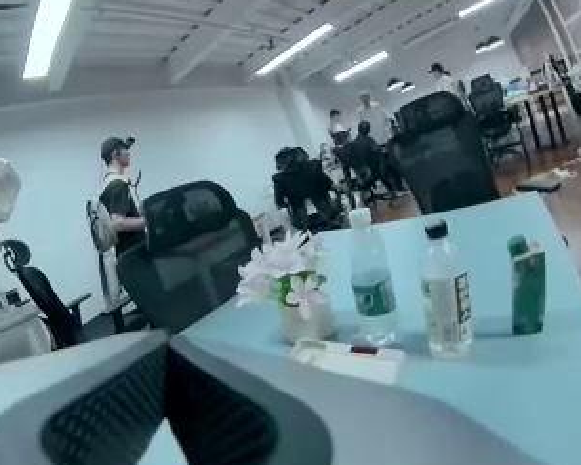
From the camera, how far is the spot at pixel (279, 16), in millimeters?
I'd say 3495 millimeters.
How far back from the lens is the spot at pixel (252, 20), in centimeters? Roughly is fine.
Its depth is about 329 centimeters.
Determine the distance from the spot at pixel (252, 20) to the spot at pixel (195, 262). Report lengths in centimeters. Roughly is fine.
Roughly 380 centimeters in a straight line.
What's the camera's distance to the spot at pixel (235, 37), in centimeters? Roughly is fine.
352 centimeters, roughly.
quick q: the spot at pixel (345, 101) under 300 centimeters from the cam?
No.
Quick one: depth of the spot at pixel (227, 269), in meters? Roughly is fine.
About 0.92 meters from the camera.
